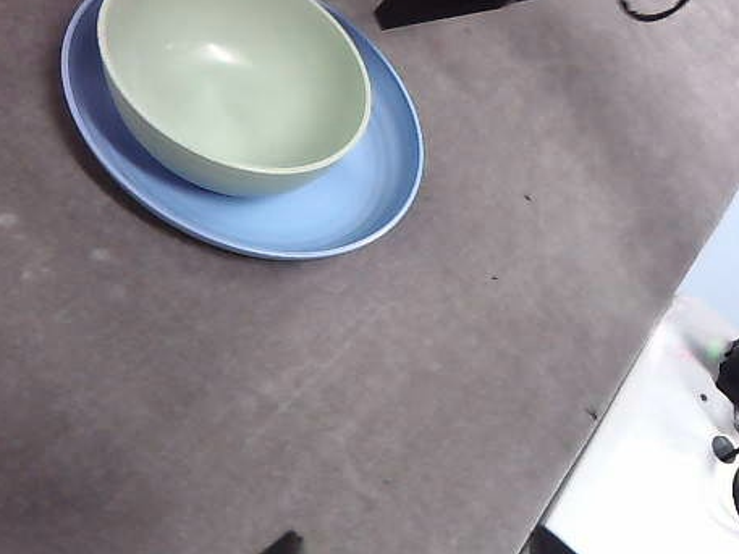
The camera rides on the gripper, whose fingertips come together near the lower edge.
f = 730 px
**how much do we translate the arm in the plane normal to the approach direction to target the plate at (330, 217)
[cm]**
left 5.3 centimetres, up 0.8 centimetres

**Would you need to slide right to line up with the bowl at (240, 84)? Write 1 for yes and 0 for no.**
0

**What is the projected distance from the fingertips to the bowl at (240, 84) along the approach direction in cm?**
36.7 centimetres

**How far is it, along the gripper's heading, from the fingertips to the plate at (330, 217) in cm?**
32.9 centimetres

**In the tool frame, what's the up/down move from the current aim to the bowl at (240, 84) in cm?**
up 8.0 centimetres

